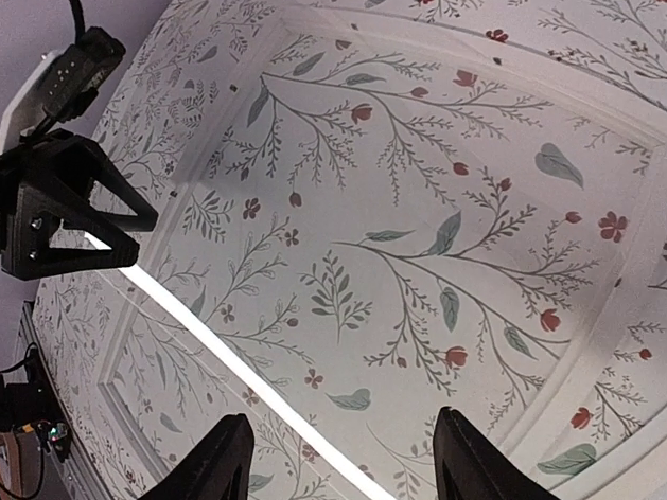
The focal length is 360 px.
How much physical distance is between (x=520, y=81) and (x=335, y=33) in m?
0.153

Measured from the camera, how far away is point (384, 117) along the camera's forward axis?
0.224 m

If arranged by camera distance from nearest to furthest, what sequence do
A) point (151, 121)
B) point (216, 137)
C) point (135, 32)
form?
point (216, 137), point (151, 121), point (135, 32)

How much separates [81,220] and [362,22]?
243 millimetres

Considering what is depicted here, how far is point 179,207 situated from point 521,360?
28.9 cm

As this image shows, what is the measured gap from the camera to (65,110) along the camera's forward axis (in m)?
0.152

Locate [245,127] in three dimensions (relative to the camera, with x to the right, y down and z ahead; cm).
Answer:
(-7.3, -10.1, 28.2)

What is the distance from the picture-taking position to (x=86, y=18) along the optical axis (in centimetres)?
38.9

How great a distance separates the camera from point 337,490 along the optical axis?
0.630ft

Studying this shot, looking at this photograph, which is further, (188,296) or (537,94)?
(188,296)

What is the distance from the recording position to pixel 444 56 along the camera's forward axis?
20.9cm

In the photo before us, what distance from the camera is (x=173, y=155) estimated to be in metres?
0.327

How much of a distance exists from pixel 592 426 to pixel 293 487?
0.187m

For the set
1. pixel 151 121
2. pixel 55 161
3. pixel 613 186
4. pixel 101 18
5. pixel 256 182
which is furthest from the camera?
pixel 101 18

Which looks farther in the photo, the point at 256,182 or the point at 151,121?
the point at 151,121

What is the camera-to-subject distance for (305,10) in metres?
0.280

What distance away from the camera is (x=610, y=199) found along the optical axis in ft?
0.499

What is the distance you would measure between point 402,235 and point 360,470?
14.3 centimetres

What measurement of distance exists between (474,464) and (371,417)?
0.457ft

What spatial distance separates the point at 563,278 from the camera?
15.9 centimetres

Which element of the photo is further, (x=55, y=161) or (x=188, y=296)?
(x=188, y=296)

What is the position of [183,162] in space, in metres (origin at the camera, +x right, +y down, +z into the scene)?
(-0.140, -0.082, 0.313)

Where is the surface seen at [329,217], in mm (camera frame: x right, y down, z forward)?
(-3, -21, 229)
